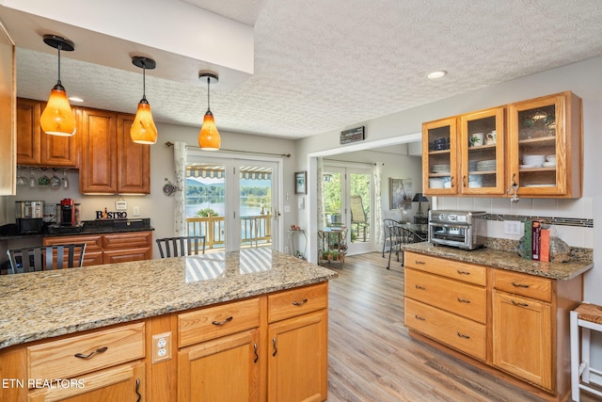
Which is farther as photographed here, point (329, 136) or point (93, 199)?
point (329, 136)

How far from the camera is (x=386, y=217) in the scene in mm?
6738

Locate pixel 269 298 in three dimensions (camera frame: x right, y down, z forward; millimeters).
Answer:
(-178, 551, 1567)

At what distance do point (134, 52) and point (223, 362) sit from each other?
1746mm

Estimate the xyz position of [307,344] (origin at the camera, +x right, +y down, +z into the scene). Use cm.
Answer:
(4, 88, 171)

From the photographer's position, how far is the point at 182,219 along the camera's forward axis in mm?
4223

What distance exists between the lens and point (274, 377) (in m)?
1.60

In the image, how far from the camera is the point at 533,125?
2.24 metres

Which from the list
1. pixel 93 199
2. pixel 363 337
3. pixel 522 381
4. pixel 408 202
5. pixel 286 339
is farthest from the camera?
pixel 408 202

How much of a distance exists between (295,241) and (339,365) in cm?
333

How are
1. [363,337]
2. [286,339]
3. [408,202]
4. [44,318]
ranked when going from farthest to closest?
1. [408,202]
2. [363,337]
3. [286,339]
4. [44,318]

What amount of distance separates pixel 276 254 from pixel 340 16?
1.75 meters

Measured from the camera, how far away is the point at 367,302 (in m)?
3.70

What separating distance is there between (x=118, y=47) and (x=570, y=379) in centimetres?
367

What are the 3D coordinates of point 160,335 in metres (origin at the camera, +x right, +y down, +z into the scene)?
(-0.65, 0.62, 1.28)

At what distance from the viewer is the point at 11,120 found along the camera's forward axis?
1.52 metres

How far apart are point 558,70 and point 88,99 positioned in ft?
15.3

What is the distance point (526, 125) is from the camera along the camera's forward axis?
89.6 inches

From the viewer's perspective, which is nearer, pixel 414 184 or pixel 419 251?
pixel 419 251

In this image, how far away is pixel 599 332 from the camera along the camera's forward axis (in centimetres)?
214

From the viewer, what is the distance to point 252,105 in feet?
11.2

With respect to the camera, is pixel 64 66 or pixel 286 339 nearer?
pixel 286 339

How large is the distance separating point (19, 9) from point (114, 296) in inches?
52.9
